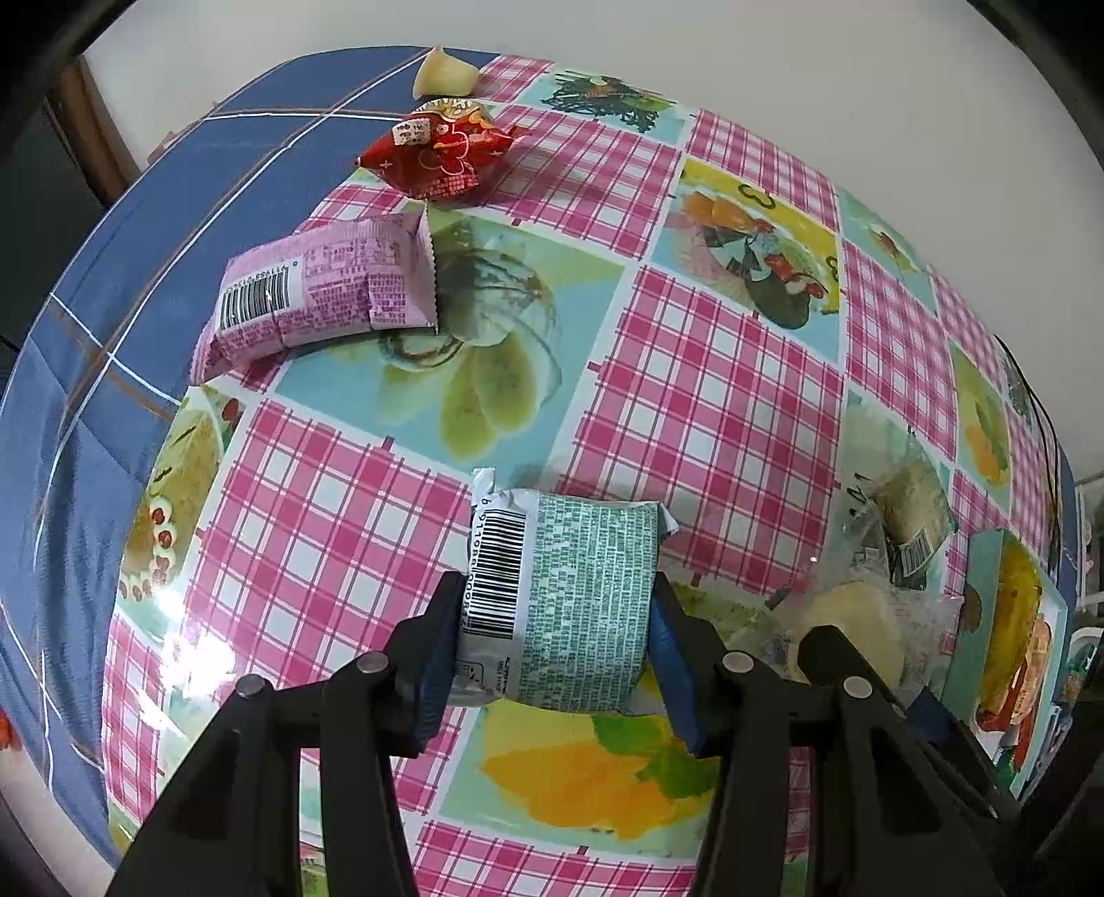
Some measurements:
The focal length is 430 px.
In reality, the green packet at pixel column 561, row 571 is 48 millimetres wide.
